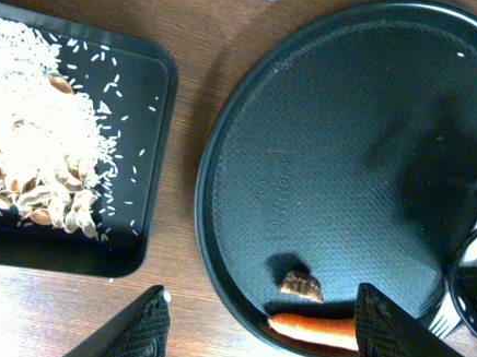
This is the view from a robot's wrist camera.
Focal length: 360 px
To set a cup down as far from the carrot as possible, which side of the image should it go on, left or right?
left
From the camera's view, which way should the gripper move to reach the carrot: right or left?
right
